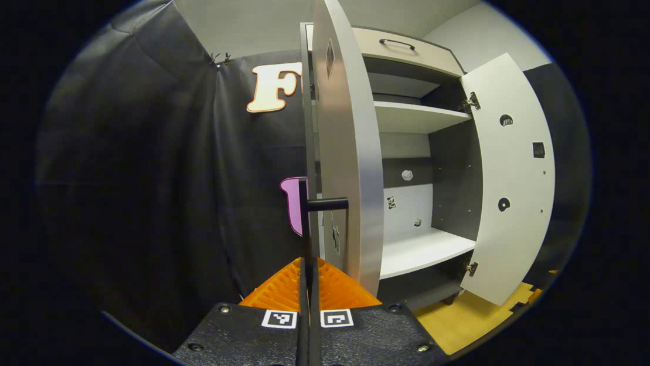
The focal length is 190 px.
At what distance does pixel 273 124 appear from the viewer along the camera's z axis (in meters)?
0.70

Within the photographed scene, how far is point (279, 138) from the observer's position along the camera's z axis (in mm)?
705

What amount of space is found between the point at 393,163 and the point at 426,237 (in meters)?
0.34

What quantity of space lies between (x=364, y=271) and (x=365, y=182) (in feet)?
0.21

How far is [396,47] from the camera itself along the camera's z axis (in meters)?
0.35

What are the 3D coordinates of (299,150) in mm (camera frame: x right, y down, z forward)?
(-98, -145, 719)

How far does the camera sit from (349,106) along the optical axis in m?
0.11

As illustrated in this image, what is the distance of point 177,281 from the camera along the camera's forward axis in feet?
1.13

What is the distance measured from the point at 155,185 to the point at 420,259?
746 mm

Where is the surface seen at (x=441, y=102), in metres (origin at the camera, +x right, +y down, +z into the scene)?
(0.437, -0.325, 0.536)

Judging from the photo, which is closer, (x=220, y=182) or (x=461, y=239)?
(x=461, y=239)

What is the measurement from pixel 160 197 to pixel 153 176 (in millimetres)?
69

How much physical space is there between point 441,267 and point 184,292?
3.079 feet

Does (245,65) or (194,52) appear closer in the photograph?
(194,52)

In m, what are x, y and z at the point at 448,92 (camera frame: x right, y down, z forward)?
(0.441, -0.344, 0.474)

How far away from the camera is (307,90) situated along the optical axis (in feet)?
1.06

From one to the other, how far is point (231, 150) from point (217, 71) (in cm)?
49.0

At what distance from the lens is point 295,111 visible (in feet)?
2.30

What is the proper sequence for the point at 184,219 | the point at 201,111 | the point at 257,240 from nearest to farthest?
the point at 184,219 < the point at 201,111 < the point at 257,240

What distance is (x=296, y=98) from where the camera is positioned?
2.279 feet

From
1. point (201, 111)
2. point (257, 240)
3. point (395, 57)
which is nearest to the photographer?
point (395, 57)

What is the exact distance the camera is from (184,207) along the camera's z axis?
0.47m

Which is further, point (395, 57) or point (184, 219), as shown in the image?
point (184, 219)
